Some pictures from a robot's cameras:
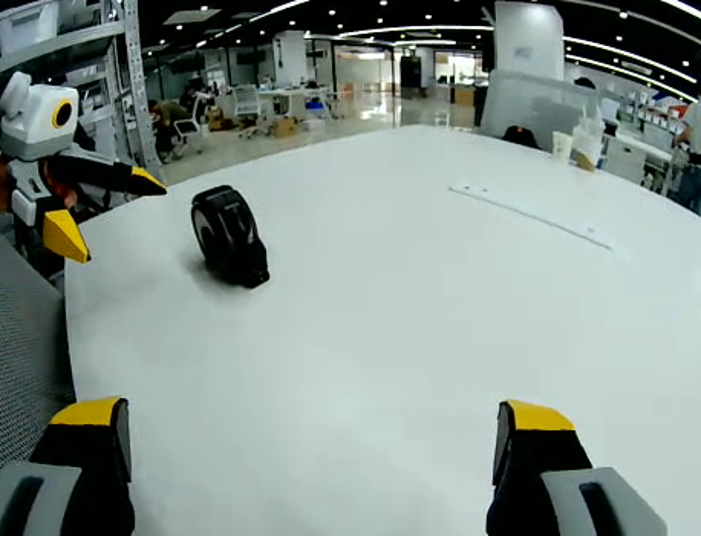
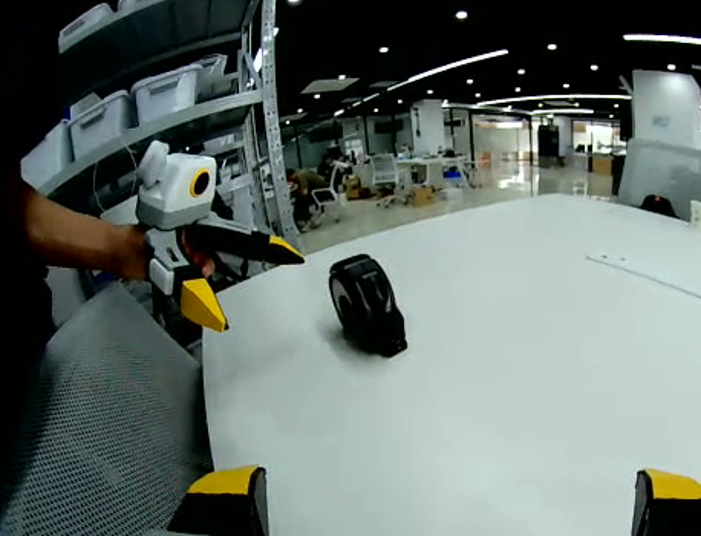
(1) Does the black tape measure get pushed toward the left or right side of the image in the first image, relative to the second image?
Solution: left
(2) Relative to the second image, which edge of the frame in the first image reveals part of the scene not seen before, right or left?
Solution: right
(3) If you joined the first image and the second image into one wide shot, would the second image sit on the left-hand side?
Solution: yes
